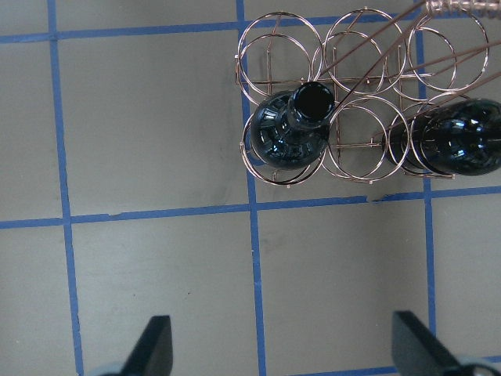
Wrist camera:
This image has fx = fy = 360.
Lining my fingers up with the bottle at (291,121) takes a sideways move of 1.5 cm right.
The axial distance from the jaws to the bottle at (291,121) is 10.1 cm.
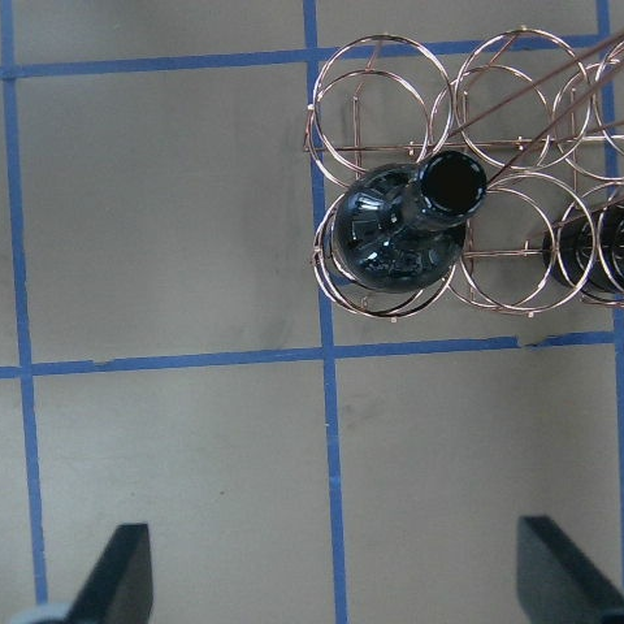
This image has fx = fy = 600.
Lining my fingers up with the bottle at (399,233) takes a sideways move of 4.5 cm right.
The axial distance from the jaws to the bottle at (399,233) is 15.0 cm.
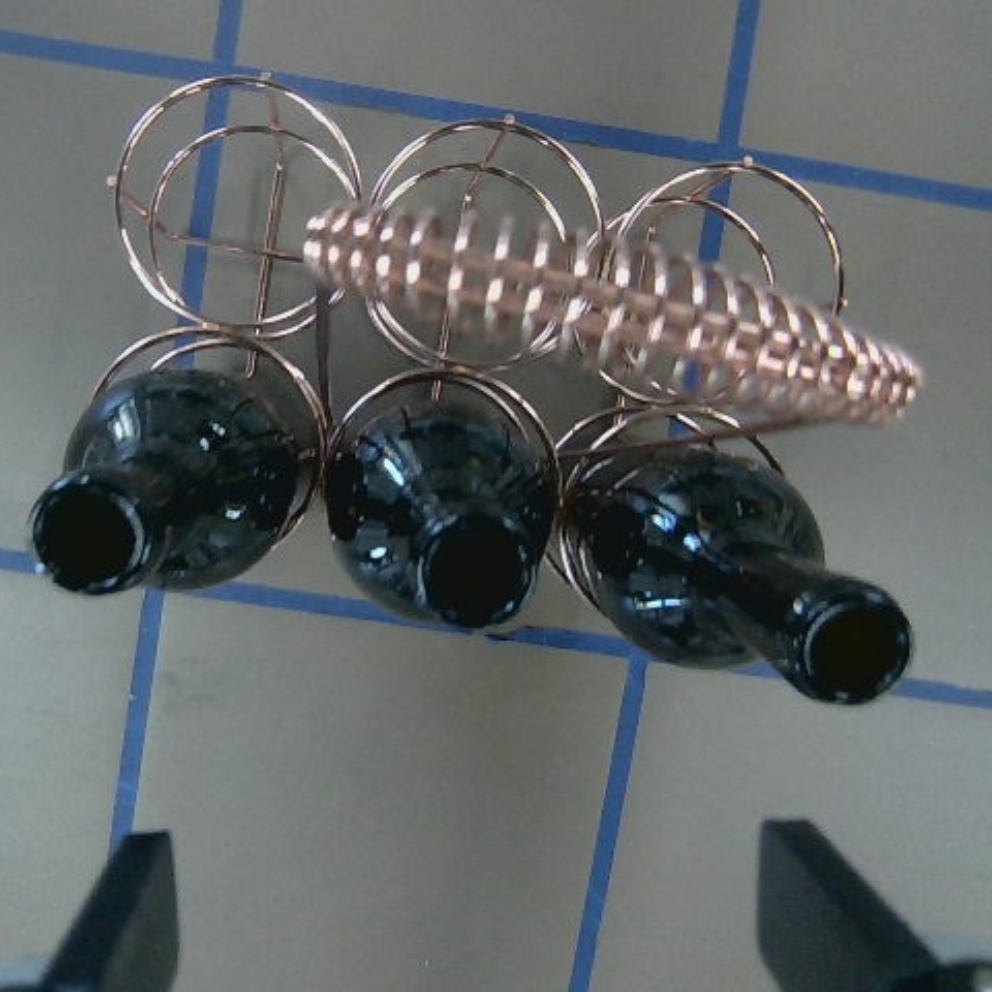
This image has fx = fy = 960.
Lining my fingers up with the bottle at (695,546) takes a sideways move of 7.8 cm right.
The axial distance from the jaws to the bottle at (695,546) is 12.6 cm.
